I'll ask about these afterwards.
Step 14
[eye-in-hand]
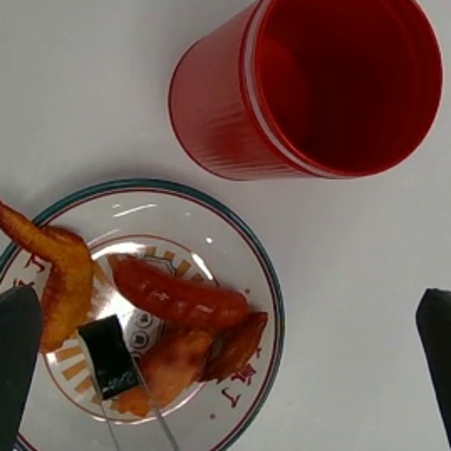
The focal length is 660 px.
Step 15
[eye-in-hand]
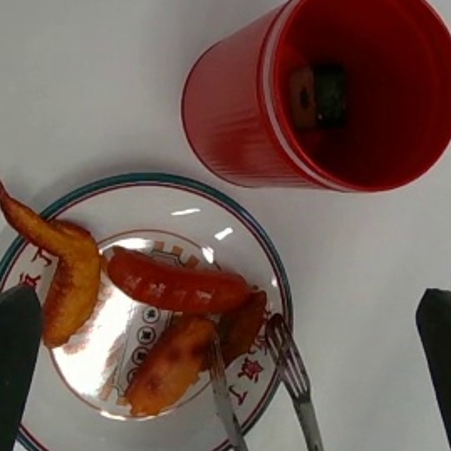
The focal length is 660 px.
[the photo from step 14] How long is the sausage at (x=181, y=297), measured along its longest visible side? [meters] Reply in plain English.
The real-world length of the sausage at (x=181, y=297) comes to approximately 0.092 m.
